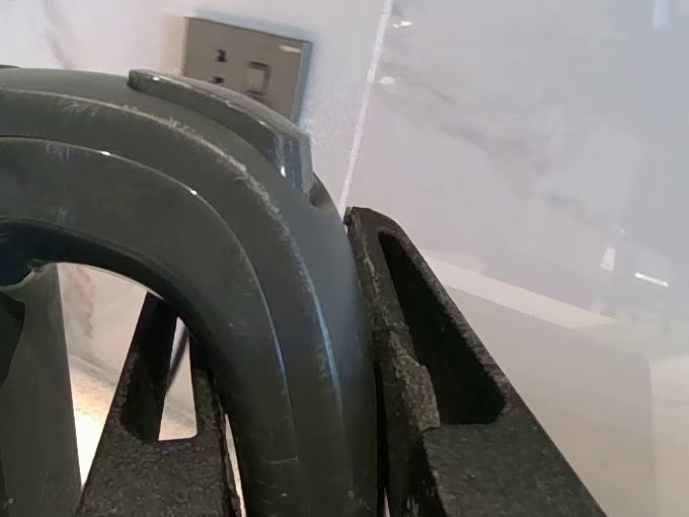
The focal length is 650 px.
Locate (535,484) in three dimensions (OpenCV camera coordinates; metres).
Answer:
(0.020, 0.025, 0.075)

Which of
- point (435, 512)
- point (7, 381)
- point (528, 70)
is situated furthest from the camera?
point (528, 70)

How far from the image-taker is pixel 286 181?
0.300ft

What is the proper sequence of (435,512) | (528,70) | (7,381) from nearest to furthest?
(435,512) → (7,381) → (528,70)

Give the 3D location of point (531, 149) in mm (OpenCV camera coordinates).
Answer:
(96, -57, 360)

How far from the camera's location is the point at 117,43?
42.8 cm

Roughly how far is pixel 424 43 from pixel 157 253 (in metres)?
0.307

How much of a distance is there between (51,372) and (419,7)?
0.301 meters

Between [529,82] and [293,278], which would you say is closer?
[293,278]

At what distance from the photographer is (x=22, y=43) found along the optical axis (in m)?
0.456

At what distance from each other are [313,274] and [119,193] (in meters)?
0.029

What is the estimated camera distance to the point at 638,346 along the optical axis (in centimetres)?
37.2

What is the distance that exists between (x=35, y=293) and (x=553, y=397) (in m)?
0.345

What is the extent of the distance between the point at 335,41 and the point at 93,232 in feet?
1.043

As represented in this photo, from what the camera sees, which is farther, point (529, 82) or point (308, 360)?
point (529, 82)

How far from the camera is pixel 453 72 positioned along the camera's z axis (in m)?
0.362

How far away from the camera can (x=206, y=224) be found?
0.277ft

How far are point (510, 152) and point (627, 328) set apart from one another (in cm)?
11.2

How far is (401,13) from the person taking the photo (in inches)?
14.21

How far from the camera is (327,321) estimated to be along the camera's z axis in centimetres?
8.7

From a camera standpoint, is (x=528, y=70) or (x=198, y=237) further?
(x=528, y=70)

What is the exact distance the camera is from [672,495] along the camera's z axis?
0.391 m

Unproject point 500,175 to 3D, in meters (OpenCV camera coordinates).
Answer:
(0.082, -0.045, 0.370)
